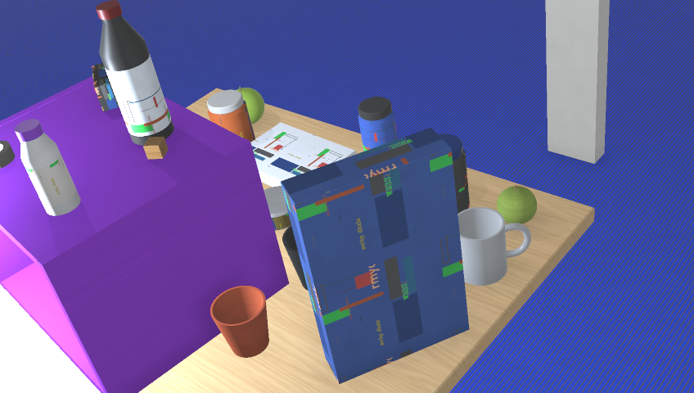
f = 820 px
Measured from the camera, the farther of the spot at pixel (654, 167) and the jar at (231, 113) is the spot at pixel (654, 167).
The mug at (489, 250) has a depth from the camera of 113.9 cm.
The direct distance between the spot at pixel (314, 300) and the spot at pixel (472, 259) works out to 26.1 cm.
